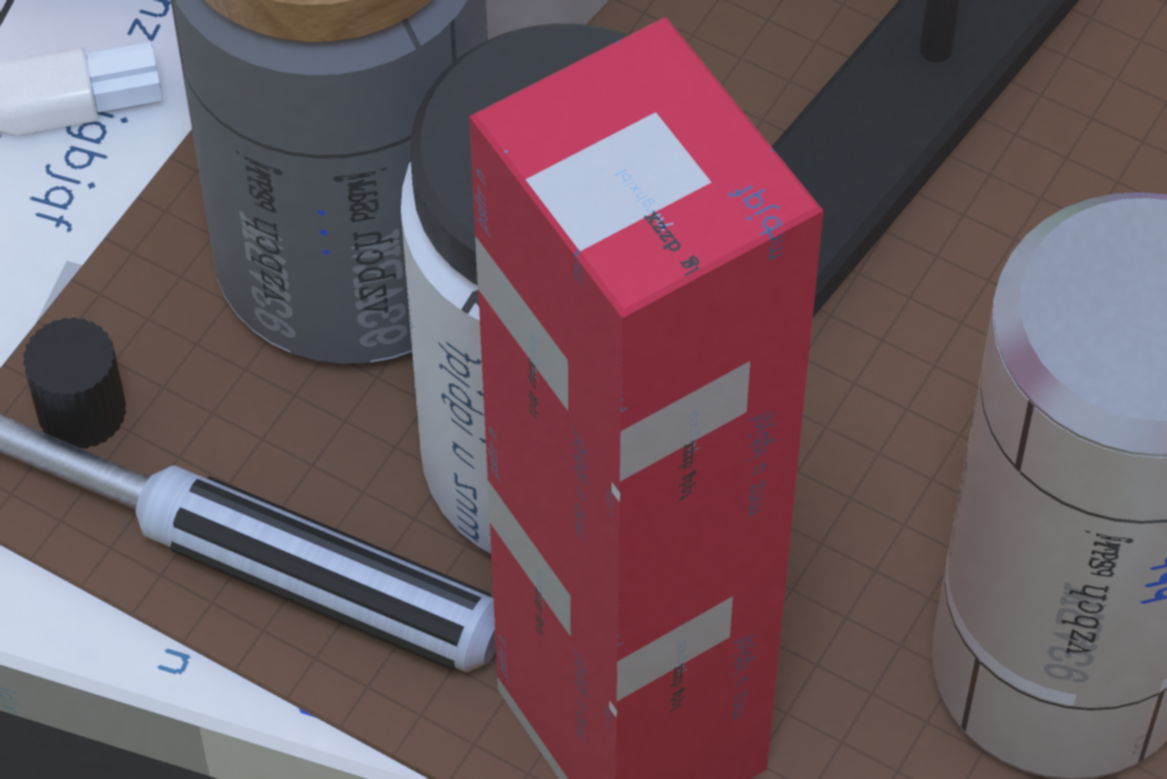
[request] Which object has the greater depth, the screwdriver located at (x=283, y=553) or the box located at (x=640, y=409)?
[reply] screwdriver
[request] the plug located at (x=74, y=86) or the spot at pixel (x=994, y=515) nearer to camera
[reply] spot at pixel (x=994, y=515)
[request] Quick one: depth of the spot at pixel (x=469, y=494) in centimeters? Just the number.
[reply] 69.2
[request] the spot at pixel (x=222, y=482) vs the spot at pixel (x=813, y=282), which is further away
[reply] spot at pixel (x=222, y=482)
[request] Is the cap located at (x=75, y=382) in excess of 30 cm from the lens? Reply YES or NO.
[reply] YES
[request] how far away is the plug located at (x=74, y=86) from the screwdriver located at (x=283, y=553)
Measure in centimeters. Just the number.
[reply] 13.3
